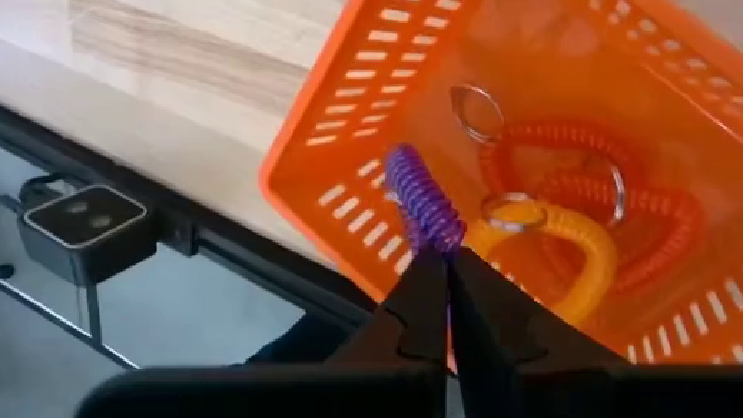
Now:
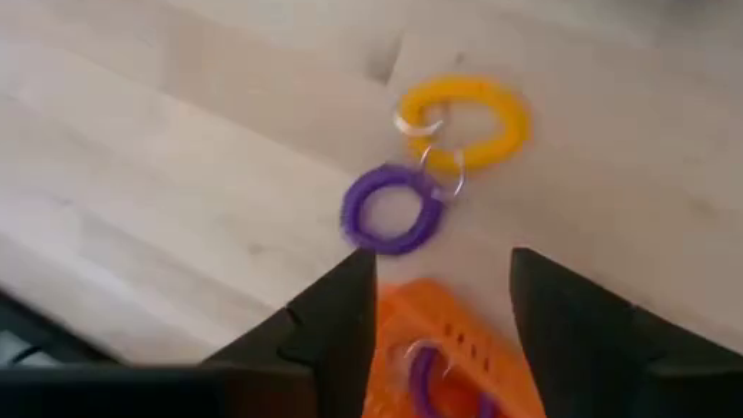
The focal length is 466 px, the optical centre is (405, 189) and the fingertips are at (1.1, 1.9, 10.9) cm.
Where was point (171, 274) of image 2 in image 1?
[176, 49]
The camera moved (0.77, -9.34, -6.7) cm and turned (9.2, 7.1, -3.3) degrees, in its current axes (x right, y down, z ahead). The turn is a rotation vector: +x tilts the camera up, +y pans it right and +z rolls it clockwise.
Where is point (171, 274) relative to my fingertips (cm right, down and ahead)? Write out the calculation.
Match in image 1: (176, 49)
Lens distortion: small
Without the rotation = (176, 49) rotated by (-9.2, -7.1, 3.3) degrees = (117, 106)
Disparity in y = 106 - 274 = -168 px
Pixels from centre = 106 - 189 = -83 px
Depth = (focal length * move down - pixels from centre * move ahead) / disparity = (466 * (-9.34) - (-83) * (-6.7)) / (-168) = (-4352.44 - 556.1) / (-168) = -4908.54 / (-168) = 29.2 cm
Right of the camera ≈ -14.8 cm
Down from the camera ≈ 5.4 cm
Offset = (right, down, depth) - fingertips = (-14.8, 5.4, 29.2) - (1.1, 1.9, 10.9) = (-15.9, 3.5, 18.3) cm
If I closed now, would that point be between the fingertips? no
